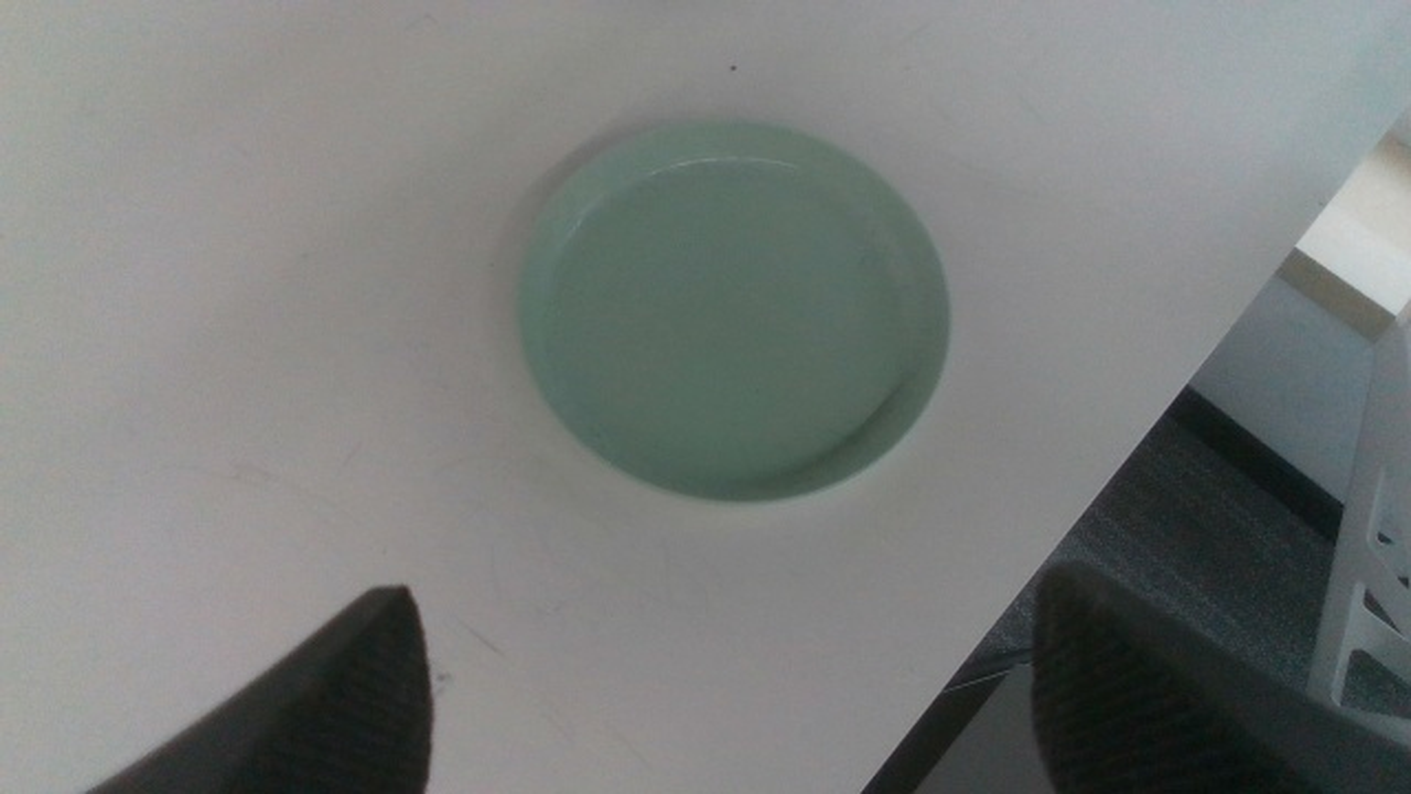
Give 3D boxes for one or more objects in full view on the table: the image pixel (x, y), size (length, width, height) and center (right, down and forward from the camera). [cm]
1. green plate: [730, 312], [18.9, 18.1, 1.8], [1.3, -4.6, 44.6] cm

